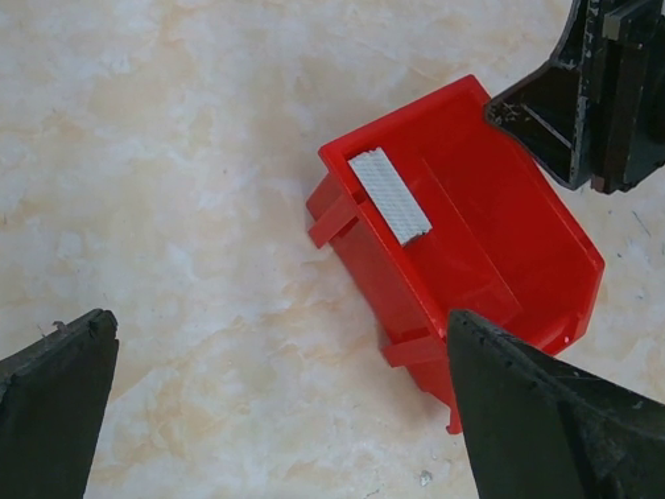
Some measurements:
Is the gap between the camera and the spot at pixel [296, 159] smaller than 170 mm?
no
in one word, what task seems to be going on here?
sorting
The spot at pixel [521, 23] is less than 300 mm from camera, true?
no
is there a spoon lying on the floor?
no, there's no spoon in view.
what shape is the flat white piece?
it's a rectangle.
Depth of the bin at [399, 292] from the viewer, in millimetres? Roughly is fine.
324 mm
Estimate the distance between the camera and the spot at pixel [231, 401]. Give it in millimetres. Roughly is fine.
333 mm
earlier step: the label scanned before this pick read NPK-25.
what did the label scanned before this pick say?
it said NPK-25.
